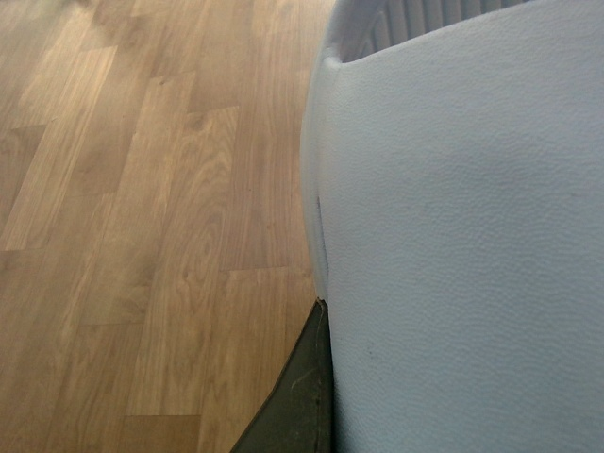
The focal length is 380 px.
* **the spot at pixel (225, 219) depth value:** 0.553 m
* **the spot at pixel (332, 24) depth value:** 0.086 m
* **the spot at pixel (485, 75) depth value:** 0.062 m
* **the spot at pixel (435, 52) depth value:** 0.067 m
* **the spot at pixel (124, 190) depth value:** 0.632 m
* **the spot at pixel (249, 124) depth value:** 0.634 m
